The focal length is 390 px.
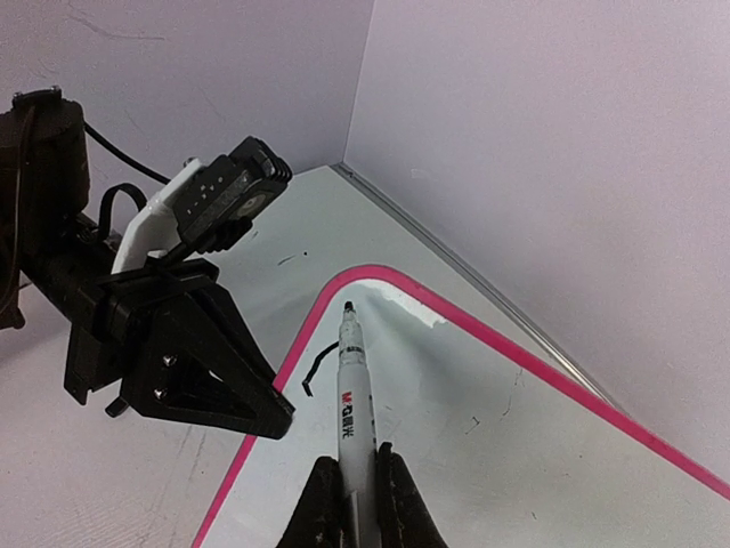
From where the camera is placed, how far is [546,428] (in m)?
0.142

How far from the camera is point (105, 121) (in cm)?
37.5

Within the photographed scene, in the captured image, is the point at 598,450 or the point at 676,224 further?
the point at 676,224

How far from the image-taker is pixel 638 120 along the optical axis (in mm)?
310

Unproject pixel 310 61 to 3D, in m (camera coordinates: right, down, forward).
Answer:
(-0.069, -0.317, 0.525)

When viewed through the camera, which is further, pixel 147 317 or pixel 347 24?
pixel 347 24

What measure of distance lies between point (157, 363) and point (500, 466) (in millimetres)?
161

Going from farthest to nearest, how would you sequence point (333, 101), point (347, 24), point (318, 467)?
point (333, 101), point (347, 24), point (318, 467)

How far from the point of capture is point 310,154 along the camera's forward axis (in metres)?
0.663

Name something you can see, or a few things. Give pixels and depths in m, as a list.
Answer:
- white marker [354, 411]: 0.100 m
- short black stroke [314, 368]: 0.173 m

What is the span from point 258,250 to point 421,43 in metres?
0.366

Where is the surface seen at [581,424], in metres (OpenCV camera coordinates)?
(0.093, 0.062, 0.137)

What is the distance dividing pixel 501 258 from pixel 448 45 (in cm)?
30.4

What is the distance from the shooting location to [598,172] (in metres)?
0.372

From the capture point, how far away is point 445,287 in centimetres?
52.0

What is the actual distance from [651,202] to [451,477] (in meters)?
0.364

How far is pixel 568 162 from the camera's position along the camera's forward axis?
1.302ft

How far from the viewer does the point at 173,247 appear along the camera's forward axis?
0.594 feet
